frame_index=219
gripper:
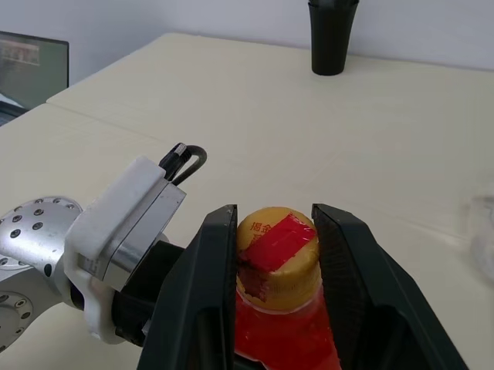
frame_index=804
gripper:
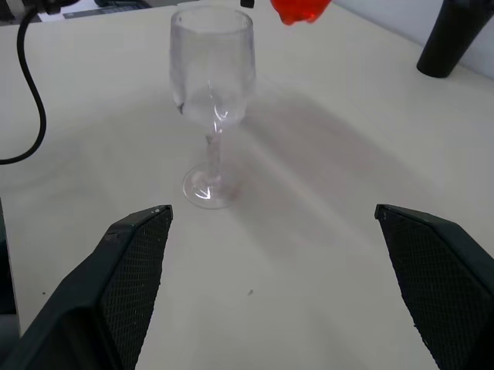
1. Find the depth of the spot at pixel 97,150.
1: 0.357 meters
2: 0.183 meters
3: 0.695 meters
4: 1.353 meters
1
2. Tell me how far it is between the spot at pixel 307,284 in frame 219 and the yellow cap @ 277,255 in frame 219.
0.014 meters
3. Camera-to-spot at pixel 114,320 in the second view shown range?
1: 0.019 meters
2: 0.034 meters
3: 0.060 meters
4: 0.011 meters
3
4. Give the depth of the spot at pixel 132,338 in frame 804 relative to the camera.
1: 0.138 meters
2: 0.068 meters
2
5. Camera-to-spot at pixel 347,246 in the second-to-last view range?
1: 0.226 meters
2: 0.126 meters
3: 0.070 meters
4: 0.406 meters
3
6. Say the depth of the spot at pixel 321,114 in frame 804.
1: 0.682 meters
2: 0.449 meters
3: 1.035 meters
2
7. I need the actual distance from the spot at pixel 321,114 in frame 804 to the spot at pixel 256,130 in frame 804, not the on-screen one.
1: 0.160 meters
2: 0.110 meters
2
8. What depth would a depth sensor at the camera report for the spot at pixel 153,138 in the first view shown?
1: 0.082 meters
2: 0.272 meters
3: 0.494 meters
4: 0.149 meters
3
